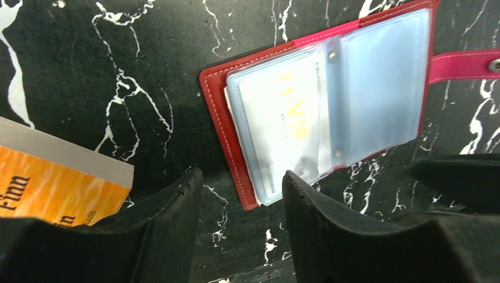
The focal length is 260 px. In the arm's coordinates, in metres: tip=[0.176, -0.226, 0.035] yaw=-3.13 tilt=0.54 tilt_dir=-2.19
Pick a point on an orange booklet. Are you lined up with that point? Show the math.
Orange booklet: at (66, 184)
Going straight down, the gripper lands at: (231, 159)
Error right in the image ≈ -0.086 m
Error up in the image ≈ 0.012 m, ignoring height (the point only appears below the landing spot because of the viewpoint)
Image right, in the arm's axes = (cos(yaw), sin(yaw)) = (cos(-3.13), sin(-3.13)) = (-1.000, -0.012)
Image up, in the arm's axes = (-sin(yaw), cos(yaw)) = (0.012, -1.000)
Move = error right × image right + error up × image up = -0.086 × (-1.000, -0.012) + 0.012 × (0.012, -1.000) = (0.086, -0.011) m
Target = tip + move = (0.176, -0.226) + (0.086, -0.011) = (0.262, -0.237) m
Distance to move = √(0.086² + (-0.011)²) = 0.087 m
Lined up (within 0.02 m)? 0.087 ≥ 0.02, so no
